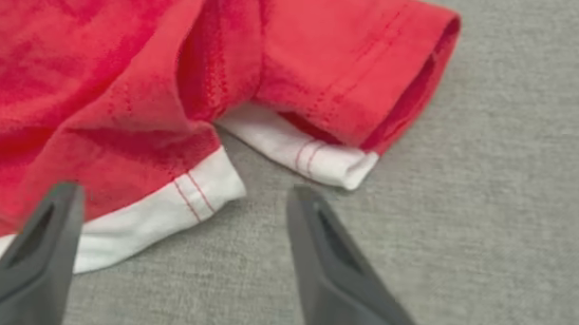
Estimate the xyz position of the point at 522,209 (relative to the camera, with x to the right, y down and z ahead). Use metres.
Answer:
(0.066, 0.013, 0.162)

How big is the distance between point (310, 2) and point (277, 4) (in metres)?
0.01

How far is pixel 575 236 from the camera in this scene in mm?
157

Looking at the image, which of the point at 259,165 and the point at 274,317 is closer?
the point at 274,317

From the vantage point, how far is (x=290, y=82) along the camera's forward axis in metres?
0.16

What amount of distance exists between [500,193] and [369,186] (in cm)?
3.7

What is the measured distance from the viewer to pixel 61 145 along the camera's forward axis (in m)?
0.14

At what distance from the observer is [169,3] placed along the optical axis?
15.5 centimetres

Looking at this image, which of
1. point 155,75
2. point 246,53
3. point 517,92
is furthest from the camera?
point 517,92

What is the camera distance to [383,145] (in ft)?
0.56

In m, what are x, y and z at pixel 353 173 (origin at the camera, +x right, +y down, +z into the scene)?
(0.019, 0.003, 0.163)

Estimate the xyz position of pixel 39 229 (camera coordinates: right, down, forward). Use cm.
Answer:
(-4.4, 1.2, 8.6)

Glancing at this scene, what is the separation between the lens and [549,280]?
14.9 centimetres

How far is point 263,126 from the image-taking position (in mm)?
172

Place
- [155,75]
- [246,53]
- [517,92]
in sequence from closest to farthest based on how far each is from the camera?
[155,75] → [246,53] → [517,92]

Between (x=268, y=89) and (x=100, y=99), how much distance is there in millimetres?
50

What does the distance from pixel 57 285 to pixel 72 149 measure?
0.07m

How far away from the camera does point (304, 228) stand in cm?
9.4

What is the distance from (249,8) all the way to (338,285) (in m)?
0.10

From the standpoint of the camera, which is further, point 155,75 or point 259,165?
point 259,165

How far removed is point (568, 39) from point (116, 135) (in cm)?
16.8

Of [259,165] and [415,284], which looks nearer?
[415,284]

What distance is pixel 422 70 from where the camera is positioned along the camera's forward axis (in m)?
0.17
